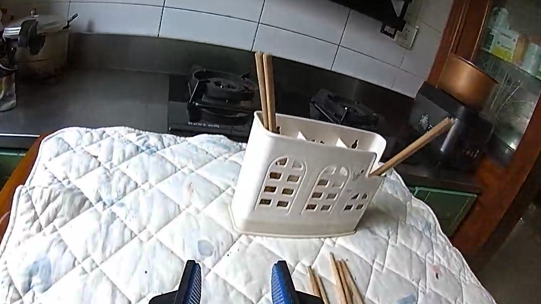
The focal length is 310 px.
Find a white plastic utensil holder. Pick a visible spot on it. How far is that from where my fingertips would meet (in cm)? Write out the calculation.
Where the fingertips would meet: at (235, 272), depth ≈ 13.1 cm
White plastic utensil holder: at (308, 178), depth ≈ 35.5 cm
Ahead = object depth − fingertip depth = 35.5 − 13.1 = 22.4 cm
Right of the fingertips ≈ 8.5 cm
Down from the fingertips ≈ -5.1 cm
Distance = √(ahead² + right² + down²) = √(22.4² + 8.5² + (-5.1)²) = 24.5 cm
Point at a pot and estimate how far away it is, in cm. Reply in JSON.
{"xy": [43, 38], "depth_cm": 64.4}
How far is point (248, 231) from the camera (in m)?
0.398
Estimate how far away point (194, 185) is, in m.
0.456
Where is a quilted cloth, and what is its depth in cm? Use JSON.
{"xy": [113, 218], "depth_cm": 36.3}
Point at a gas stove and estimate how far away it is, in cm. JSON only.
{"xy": [222, 94], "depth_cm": 77.9}
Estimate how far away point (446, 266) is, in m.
0.429
